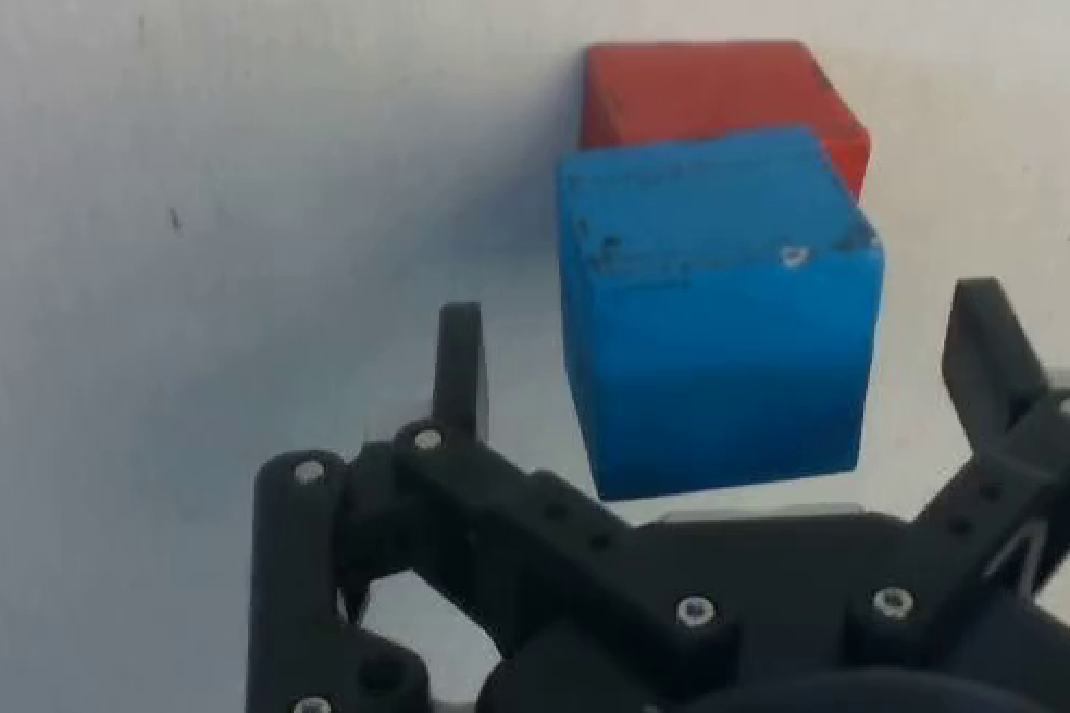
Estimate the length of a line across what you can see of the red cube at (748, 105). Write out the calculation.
Physical span ≈ 6.1 cm
Edge pixels: (583, 74), (863, 128)
Span in the image = √((863 - 583)² + (128 - 74)²) = 285 px
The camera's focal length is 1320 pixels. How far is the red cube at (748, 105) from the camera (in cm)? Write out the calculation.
Distance from the camera = focal length · physical span / span in the image = 1320 · 6.1 / 285 = 28.3 cm
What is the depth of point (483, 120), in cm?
30.0
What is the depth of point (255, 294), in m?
0.32
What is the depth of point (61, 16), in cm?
27.3
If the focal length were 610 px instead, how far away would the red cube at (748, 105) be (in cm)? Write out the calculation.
Distance from the camera = focal length · physical span / span in the image = 610 · 6.1 / 285 = 13.1 cm
